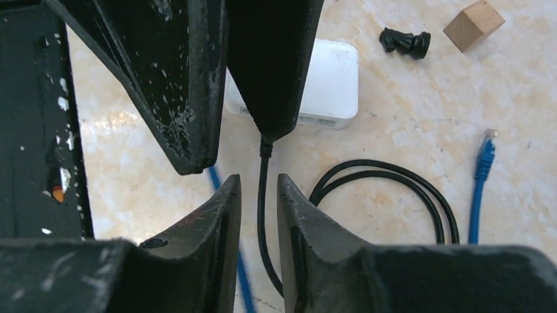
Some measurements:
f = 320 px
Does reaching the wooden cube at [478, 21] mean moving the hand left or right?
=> right
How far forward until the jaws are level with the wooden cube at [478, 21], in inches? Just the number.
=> 7.1
